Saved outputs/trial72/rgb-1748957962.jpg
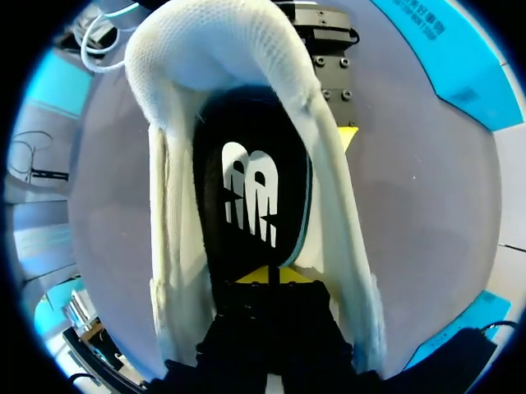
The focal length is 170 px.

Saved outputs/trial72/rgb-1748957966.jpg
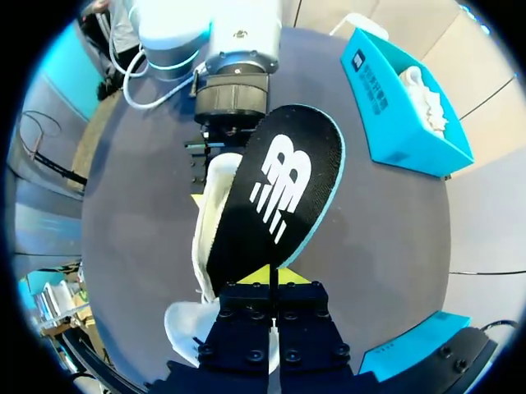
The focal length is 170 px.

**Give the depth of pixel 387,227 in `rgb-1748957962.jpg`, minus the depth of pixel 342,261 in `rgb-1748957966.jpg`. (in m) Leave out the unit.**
-0.123

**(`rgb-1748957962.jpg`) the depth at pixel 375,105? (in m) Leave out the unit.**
0.128

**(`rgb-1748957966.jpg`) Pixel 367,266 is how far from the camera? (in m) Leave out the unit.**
0.259

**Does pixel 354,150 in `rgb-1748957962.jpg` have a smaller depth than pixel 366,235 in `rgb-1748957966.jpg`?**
Yes.

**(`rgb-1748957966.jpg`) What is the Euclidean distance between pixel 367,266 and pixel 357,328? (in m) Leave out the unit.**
0.127

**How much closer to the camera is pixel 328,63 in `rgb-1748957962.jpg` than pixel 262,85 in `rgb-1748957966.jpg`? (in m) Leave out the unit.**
0.080

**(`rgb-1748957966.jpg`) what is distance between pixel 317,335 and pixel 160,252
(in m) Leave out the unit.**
0.265

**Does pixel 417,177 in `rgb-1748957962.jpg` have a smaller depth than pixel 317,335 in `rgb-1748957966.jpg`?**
No.

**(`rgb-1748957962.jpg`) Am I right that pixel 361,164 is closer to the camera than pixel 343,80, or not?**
No.

